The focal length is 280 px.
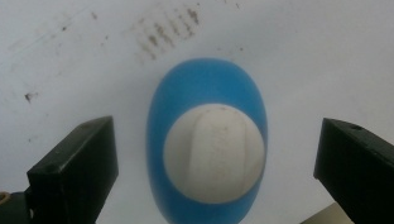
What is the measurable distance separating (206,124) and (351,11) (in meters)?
0.267

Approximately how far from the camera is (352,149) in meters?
0.087

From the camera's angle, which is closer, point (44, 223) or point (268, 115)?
point (44, 223)

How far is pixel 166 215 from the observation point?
12.8 centimetres

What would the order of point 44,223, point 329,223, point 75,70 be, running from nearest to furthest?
point 44,223, point 75,70, point 329,223

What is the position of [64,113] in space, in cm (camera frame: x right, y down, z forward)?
(-13.1, 0.1, 26.8)

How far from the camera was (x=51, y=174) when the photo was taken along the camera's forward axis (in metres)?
0.066

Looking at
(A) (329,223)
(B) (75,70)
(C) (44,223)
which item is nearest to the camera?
(C) (44,223)

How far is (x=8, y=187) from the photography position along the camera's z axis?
269 millimetres

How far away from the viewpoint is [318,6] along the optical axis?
275 millimetres

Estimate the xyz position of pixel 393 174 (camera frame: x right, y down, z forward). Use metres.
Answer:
(0.051, 0.016, 0.071)

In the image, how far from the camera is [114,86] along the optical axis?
0.883 feet

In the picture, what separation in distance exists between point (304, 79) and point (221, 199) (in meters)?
0.225

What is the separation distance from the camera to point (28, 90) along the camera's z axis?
26.5cm

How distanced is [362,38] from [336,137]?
233 mm

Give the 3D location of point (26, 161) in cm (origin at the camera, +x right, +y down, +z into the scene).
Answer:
(-17.2, 5.0, 26.9)

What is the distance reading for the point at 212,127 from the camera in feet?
0.262

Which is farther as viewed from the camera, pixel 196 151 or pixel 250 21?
pixel 250 21

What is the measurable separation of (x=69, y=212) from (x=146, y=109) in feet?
0.671

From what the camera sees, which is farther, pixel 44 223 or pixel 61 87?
pixel 61 87

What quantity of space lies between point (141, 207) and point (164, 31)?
18.0cm

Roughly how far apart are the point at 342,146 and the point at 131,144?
8.52 inches

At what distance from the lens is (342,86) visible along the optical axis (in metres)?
0.281
